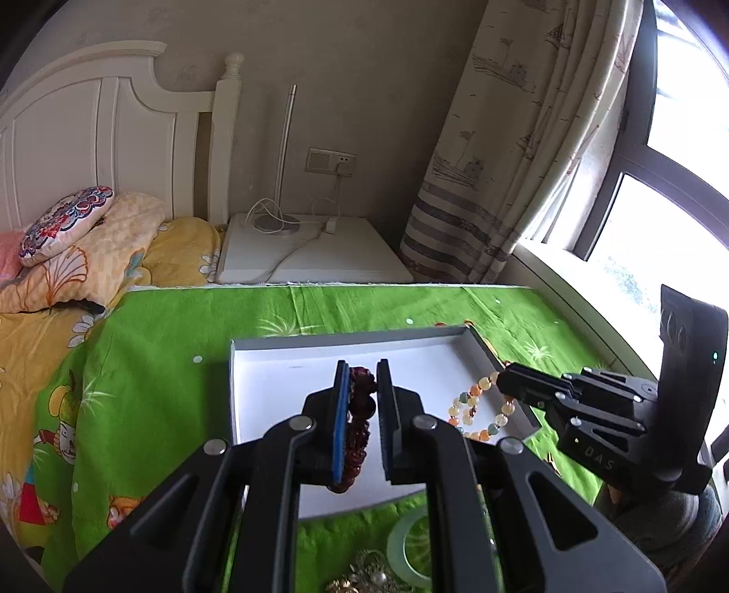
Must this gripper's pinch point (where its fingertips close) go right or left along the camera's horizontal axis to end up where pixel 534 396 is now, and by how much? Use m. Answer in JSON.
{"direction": "right", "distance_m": 0.110}

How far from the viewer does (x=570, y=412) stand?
11.9 centimetres

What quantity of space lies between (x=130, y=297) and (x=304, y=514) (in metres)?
0.34

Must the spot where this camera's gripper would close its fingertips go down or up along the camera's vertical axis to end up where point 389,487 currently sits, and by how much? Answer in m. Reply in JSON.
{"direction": "down", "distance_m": 0.119}

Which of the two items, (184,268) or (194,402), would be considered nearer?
(194,402)

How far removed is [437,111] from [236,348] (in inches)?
41.86

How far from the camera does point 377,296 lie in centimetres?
41.0

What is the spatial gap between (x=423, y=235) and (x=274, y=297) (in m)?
0.59

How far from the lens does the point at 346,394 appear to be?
95mm

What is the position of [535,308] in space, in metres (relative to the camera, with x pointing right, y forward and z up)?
(0.361, 0.508, -0.016)

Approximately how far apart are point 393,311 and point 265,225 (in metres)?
0.62

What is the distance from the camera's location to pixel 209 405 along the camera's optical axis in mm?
214

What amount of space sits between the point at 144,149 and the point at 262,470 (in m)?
1.01

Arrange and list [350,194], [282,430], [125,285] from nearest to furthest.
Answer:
[282,430], [125,285], [350,194]

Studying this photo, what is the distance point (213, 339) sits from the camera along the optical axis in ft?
0.91

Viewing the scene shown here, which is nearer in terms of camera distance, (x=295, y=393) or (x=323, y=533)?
(x=323, y=533)

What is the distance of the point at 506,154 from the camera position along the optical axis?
2.098ft

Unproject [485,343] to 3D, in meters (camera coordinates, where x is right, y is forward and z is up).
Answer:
(0.153, 0.326, -0.054)

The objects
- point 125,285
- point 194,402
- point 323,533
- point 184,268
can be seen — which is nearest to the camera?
point 323,533

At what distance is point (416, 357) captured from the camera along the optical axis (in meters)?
0.32

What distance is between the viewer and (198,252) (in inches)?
26.12

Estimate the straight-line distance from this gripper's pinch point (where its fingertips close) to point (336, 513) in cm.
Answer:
11.0

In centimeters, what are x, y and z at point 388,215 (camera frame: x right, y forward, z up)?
(10.5, 110.7, 34.7)

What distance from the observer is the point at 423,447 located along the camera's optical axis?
0.07m

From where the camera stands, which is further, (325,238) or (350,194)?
(350,194)

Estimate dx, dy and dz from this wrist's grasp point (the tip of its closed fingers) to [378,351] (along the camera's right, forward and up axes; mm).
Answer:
(18, 184, -23)

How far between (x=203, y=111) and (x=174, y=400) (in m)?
0.84
